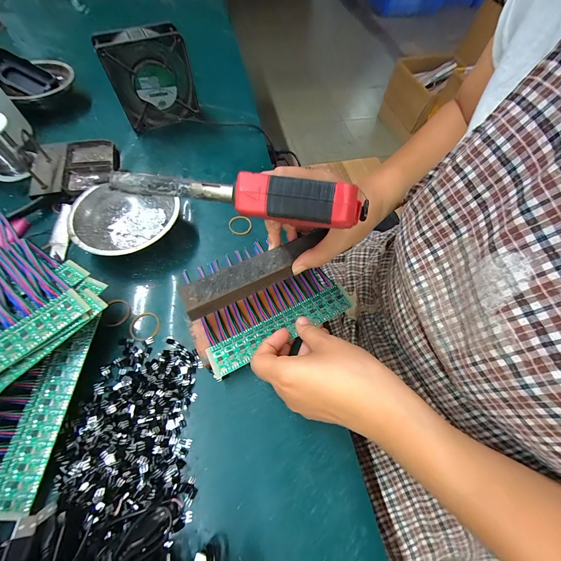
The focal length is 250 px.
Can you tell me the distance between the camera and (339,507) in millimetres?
218

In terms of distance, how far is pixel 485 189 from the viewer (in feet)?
0.57

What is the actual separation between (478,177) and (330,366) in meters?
0.17

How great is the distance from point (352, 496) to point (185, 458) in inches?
5.98

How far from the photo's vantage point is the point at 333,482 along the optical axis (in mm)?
225

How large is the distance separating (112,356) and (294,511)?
0.23 m

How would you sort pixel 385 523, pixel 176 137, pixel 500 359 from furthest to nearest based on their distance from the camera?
pixel 176 137 > pixel 385 523 > pixel 500 359

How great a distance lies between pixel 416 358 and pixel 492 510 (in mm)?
120

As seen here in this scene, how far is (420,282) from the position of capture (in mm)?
218

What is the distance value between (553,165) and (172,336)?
32.4 cm

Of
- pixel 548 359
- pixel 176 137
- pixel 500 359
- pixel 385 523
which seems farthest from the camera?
pixel 176 137

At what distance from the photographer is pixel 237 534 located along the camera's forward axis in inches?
8.13

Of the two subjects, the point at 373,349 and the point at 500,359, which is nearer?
the point at 500,359

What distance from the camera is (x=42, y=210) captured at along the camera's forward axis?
1.160ft

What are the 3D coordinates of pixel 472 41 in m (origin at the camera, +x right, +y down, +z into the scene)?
(1.071, -1.334, 1.415)

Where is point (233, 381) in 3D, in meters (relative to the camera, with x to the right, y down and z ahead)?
(-0.048, 0.104, 0.261)

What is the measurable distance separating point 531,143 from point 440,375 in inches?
7.35

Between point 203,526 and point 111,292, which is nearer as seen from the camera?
point 203,526

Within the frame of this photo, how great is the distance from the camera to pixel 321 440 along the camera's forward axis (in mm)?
238

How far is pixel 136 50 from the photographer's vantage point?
0.36 m

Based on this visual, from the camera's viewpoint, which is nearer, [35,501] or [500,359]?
[500,359]

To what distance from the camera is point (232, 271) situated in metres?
0.25

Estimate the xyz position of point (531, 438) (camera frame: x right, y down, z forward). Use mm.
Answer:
(156, 98, 158)
